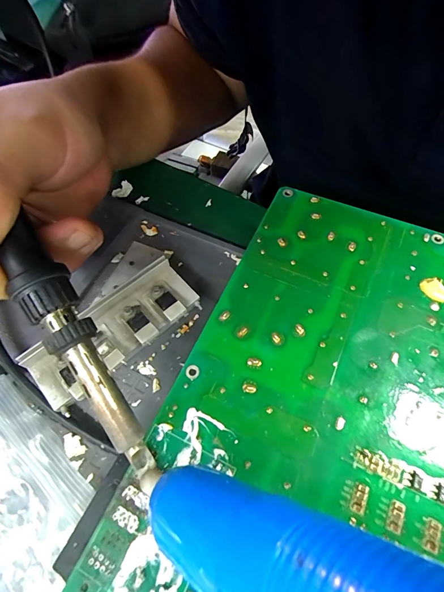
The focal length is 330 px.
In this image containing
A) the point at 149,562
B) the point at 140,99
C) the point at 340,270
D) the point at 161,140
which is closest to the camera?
the point at 149,562

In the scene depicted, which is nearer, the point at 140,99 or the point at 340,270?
the point at 340,270

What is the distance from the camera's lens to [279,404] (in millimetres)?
138

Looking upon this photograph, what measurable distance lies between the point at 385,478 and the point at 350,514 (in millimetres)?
19

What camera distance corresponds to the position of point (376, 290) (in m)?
0.16

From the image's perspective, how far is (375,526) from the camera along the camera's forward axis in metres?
0.12

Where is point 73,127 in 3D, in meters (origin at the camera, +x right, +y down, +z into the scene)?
(-0.063, -0.072, 0.139)

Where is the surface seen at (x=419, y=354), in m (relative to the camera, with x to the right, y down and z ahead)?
(0.087, 0.026, 0.144)

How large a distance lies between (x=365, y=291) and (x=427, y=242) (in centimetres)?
4.7

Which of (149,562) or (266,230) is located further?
(266,230)

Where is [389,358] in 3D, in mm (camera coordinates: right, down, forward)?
(74, 28, 144)

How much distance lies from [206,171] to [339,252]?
95.1 centimetres

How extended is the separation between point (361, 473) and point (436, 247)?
11.8 centimetres

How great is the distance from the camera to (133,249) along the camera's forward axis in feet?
0.70

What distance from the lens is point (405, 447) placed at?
0.417 feet

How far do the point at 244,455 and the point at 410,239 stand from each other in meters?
0.14

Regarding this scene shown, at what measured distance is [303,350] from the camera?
14.7 centimetres

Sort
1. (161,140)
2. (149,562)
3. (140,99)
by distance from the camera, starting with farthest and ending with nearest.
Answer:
(161,140) > (140,99) > (149,562)

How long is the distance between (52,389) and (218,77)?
0.30 metres

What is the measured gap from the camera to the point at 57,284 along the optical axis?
12.3 cm

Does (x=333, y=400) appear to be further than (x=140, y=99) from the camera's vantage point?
No

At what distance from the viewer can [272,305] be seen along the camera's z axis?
0.520ft

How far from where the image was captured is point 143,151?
227 millimetres
